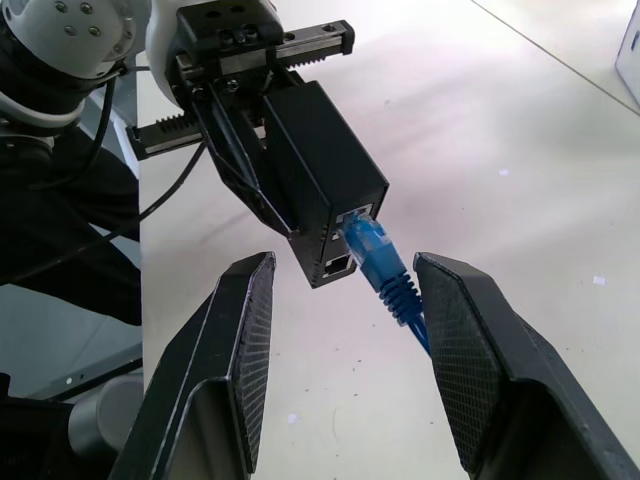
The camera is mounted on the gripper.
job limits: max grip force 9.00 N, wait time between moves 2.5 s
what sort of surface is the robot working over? a white tabletop
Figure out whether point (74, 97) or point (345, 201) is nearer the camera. Point (345, 201).
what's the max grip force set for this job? 9.00 N
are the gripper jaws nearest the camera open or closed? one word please open
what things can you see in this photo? robot grippers, black box, blue cable, white table
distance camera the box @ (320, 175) 0.103m.
